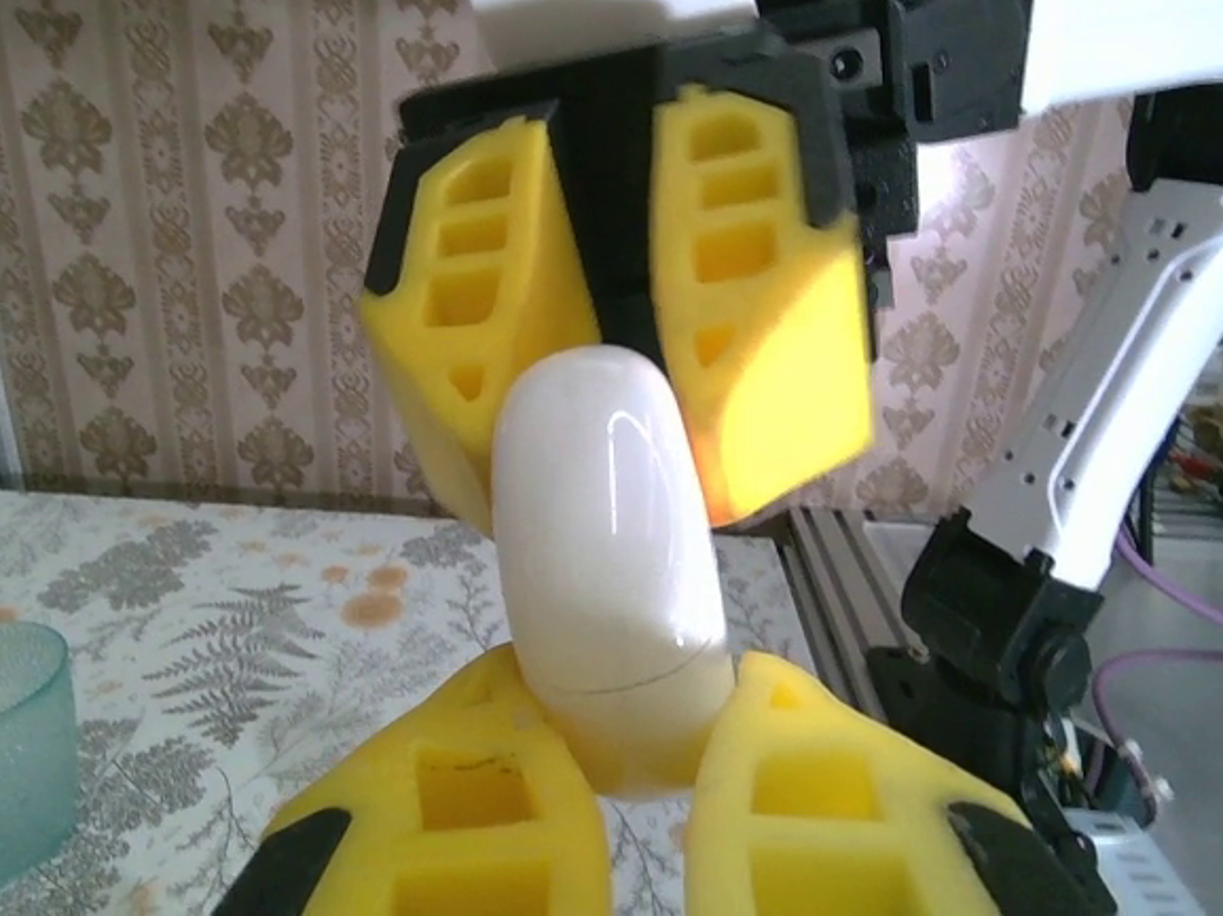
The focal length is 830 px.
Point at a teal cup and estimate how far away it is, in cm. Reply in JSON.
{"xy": [13, 705], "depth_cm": 33.5}
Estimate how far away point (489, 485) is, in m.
0.094
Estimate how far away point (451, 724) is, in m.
0.078
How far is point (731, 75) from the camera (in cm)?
12.7
